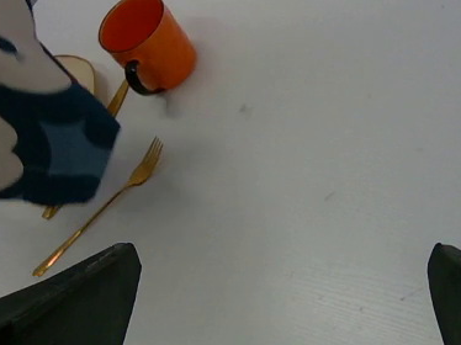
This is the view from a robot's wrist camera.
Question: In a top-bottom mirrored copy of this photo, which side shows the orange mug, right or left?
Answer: left

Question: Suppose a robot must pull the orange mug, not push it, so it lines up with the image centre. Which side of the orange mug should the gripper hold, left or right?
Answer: right

